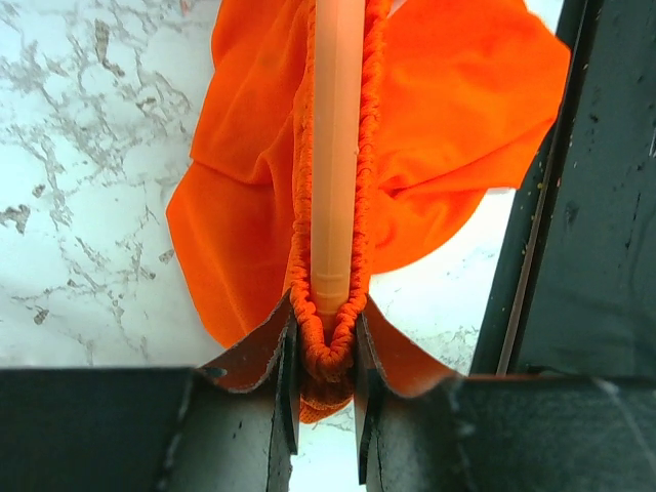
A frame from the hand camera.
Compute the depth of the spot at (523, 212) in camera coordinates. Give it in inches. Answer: 11 in
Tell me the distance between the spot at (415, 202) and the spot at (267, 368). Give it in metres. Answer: 0.20 m
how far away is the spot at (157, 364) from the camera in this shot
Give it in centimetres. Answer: 26 cm
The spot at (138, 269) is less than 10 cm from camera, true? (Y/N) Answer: N
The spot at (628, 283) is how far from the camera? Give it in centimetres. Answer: 29 cm
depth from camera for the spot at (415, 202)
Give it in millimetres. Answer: 257 mm
